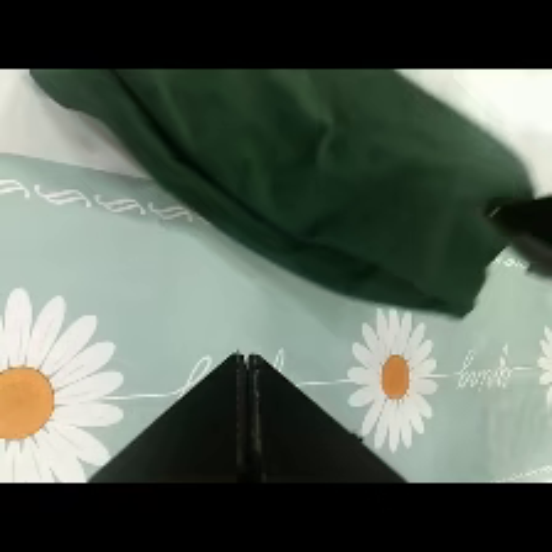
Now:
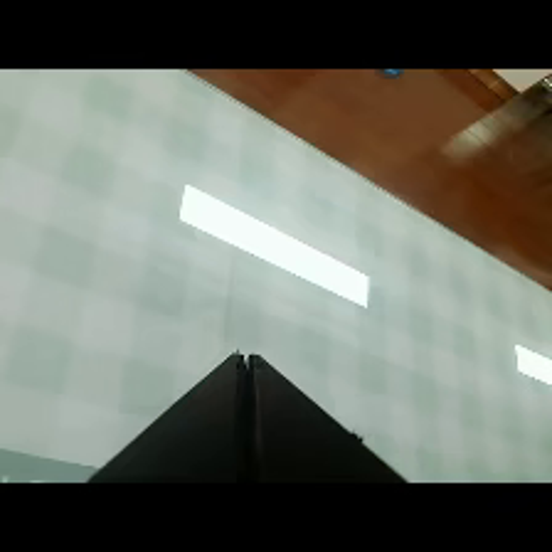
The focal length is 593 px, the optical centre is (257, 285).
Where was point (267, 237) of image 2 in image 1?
out of view
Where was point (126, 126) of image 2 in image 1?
out of view
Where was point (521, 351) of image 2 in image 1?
out of view
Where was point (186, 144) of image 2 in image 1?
out of view
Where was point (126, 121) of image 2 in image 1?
out of view
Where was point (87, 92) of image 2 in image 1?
out of view
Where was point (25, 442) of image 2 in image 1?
out of view
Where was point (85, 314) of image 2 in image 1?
out of view
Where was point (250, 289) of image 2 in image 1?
out of view
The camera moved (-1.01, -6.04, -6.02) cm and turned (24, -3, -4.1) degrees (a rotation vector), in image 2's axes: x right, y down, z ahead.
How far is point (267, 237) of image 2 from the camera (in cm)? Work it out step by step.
Match in image 1: out of view, so can't triangulate
Depth by eye ≈ 53.5 cm
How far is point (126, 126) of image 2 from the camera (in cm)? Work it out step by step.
Match in image 1: out of view, so can't triangulate
Depth by eye ≈ 48.2 cm
